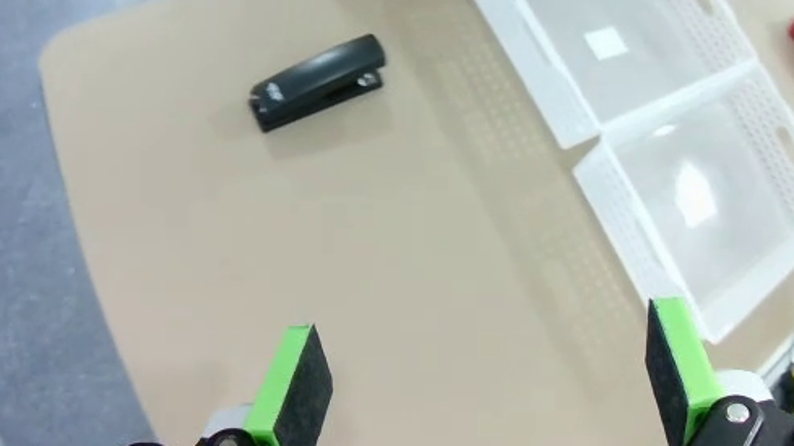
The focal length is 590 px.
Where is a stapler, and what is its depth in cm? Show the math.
Position in the image: (320, 80)
Endpoints: (252, 108), (385, 55)
Size in the image = √((385 - 252)² + (108 - 55)²) = 143 px
Physical size ≈ 11.8 cm
Distance from the camera = focal length · physical size / size in the image = 590 · 11.8 / 143 = 48.7 cm
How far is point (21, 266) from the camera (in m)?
1.122
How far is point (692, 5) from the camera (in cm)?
66.8
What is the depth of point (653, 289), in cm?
50.8
